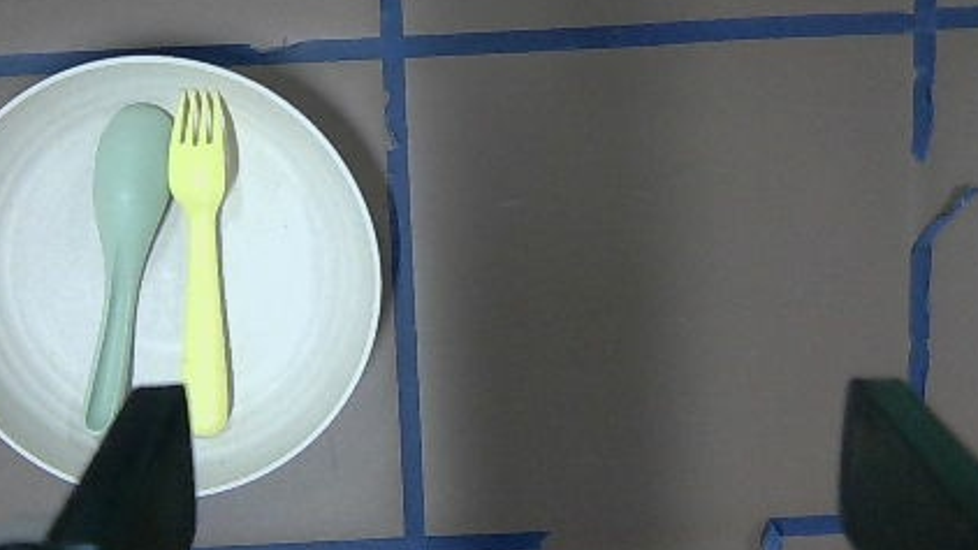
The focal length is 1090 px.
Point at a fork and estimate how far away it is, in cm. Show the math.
Position in the image: (198, 145)
Edge pixels: (196, 91), (202, 434)
Size in the image = sqrt((202 - 196)**2 + (434 - 91)**2) = 343 px
Actual size ~ 15.5 cm
Distance = focal length * actual size / size in the image = 1090 * 15.5 / 343 = 49.3 cm
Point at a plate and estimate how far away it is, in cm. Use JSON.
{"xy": [12, 244], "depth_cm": 49.1}
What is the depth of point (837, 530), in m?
0.516
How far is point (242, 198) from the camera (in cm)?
49.2
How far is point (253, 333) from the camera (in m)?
0.499
